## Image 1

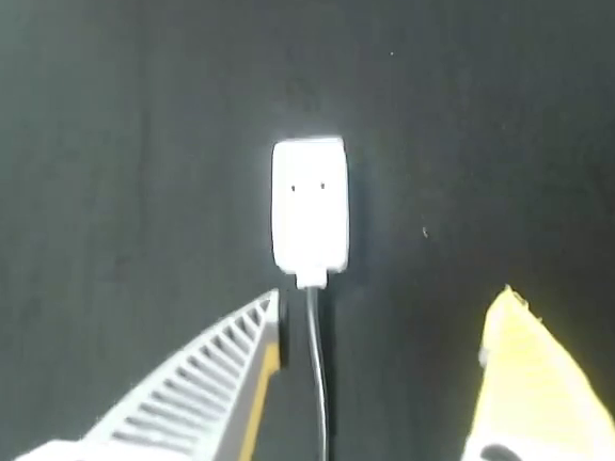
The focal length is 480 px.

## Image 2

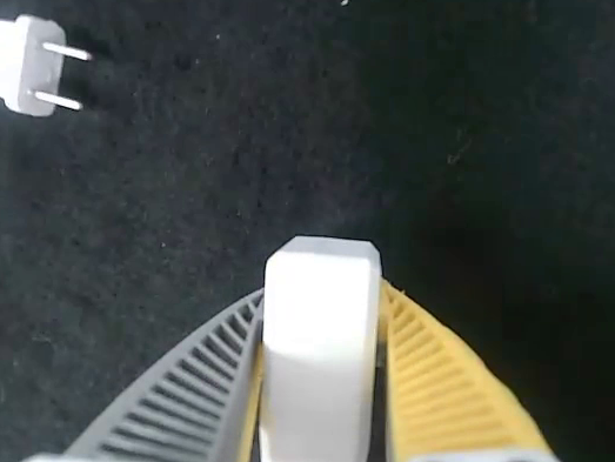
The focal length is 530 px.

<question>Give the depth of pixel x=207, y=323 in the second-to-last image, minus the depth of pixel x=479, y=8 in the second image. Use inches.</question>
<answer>2.9 inches</answer>
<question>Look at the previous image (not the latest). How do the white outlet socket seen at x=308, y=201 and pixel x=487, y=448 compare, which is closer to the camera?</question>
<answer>pixel x=487, y=448</answer>
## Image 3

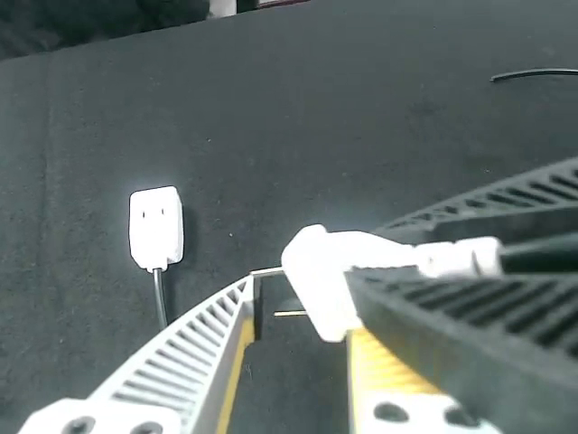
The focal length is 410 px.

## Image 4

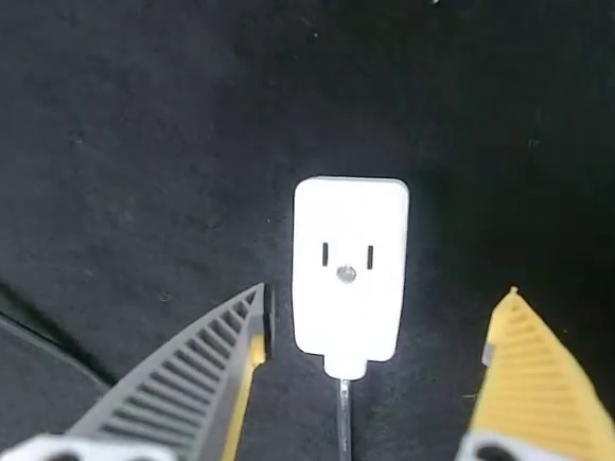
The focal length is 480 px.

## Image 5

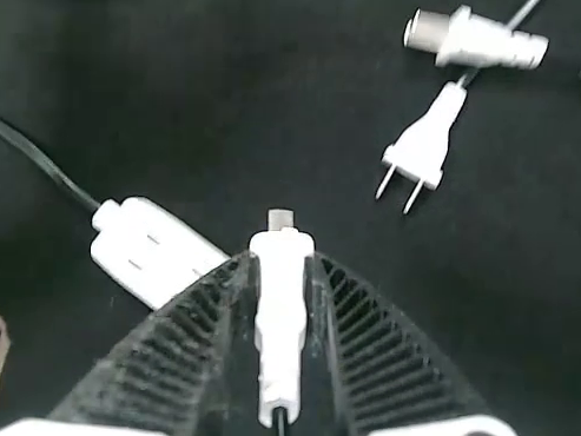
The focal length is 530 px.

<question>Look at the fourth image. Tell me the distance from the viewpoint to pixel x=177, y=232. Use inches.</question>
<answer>about 6.1 inches</answer>
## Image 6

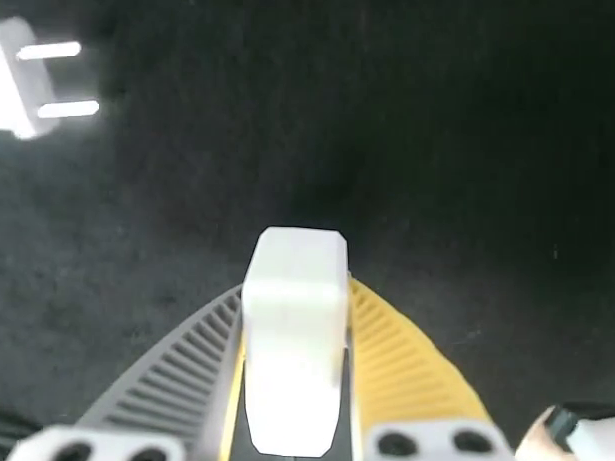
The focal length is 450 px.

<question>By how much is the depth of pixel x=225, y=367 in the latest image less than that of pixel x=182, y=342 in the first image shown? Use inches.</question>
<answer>3.9 inches</answer>
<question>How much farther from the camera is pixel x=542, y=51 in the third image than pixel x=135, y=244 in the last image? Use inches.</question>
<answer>10.8 inches</answer>
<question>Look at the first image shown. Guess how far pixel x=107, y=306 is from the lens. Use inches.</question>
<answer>about 8.1 inches</answer>
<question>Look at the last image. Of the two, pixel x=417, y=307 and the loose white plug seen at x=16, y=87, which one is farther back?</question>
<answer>pixel x=417, y=307</answer>
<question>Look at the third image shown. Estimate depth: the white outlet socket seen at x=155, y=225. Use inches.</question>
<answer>about 10.6 inches</answer>
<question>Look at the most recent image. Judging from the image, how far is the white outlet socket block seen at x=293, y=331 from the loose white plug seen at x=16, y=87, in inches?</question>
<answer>about 3.4 inches</answer>
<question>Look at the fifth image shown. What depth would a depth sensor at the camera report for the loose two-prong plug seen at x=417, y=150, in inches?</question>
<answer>about 8.2 inches</answer>
